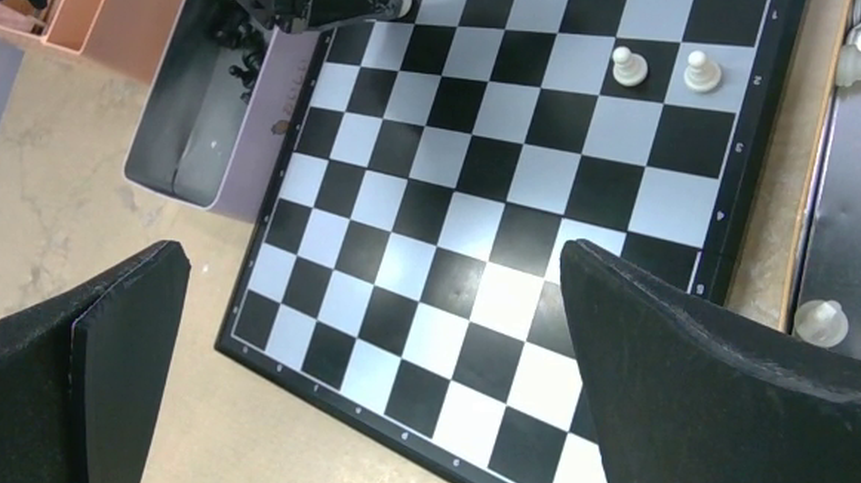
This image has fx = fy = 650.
Looking down the gripper's axis, how far ahead of the tips is the board near (477, 153) (centimeters)?
15.2 cm.
How deep is the cream-white pawn near (630, 71) relative to the fingertips, in the gripper's pointing direction (centimeters)?
15.4 cm.
Which way should I jog the tool to line it up with the cream-white pawn near (630, 71), left or right?
Right.
Can you confirm the board near (477, 153) lies to the right of the end effector?
Yep.
